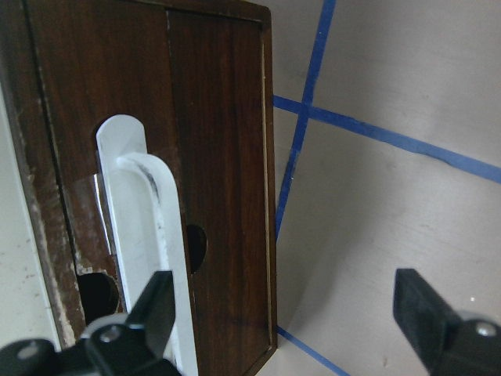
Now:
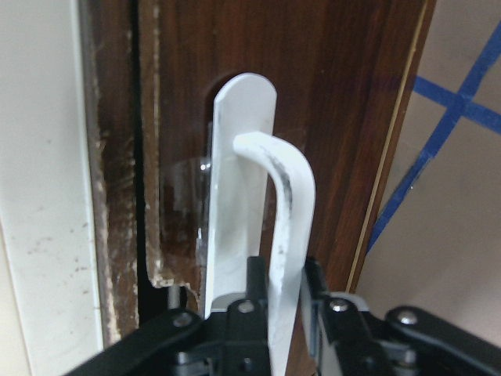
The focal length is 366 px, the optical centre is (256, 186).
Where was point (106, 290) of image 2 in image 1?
[53, 288]
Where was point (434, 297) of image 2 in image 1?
[330, 259]
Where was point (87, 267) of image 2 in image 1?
[35, 274]
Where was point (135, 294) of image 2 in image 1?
[76, 289]
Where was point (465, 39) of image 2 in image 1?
[296, 64]
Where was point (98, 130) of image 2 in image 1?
[27, 167]
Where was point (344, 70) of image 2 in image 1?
[210, 100]
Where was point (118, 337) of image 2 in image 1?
[69, 327]
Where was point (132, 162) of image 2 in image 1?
[56, 187]
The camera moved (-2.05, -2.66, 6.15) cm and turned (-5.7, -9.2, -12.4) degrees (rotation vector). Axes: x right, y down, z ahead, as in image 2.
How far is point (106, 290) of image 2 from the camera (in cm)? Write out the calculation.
In image 1: (53, 288)
Lens distortion: small
Corrected for the turn = (53, 288) rotated by (5.7, 9.2, 12.4) degrees = (115, 208)
Disparity in y = 208 - 290 = -82 px
Pixels from centre = 208 - 186 = 22 px
Depth = (focal length * move down - pixels from centre * move ahead) / disparity = (366 * (-2.66) - 22 * 6.15) / (-82) = (-973.56 - 135.3) / (-82) = -1108.86 / (-82) = 13.5 cm
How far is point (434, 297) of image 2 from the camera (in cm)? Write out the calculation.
In image 1: (330, 259)
Lens distortion: small
Corrected for the turn = (330, 259) rotated by (5.7, 9.2, 12.4) degrees = (377, 245)
Disparity in x = 377 - 434 = -57 px
Pixels from centre = 377 - 256 = 121 px
Depth = (focal length * move right - pixels from centre * move ahead) / disparity = (366 * (-2.05) - 121 * 6.15) / (-57) = (-750.3 - 744.15) / (-57) = -1494.45 / (-57) = 26.2 cm
